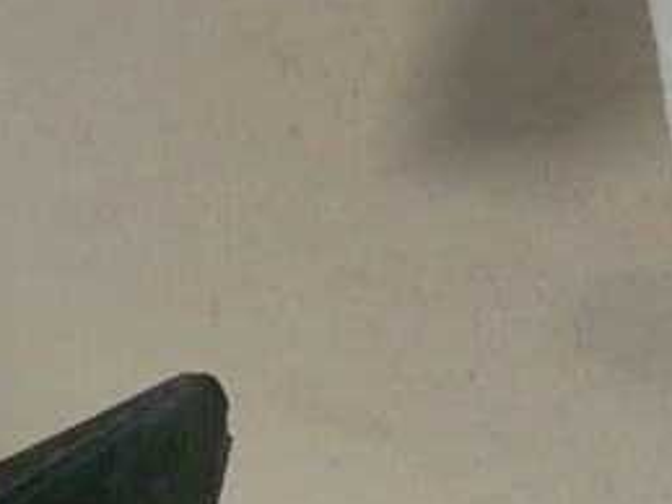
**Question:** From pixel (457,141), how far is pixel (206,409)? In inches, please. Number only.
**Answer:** 2

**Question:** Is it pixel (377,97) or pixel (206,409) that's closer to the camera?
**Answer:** pixel (206,409)

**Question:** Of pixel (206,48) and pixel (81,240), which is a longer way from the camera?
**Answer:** pixel (81,240)

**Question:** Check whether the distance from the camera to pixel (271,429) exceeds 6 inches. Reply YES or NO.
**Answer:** YES.

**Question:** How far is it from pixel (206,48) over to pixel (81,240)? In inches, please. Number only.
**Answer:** 3

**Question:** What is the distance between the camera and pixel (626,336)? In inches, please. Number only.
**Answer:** 7

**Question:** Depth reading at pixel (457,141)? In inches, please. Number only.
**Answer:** 7

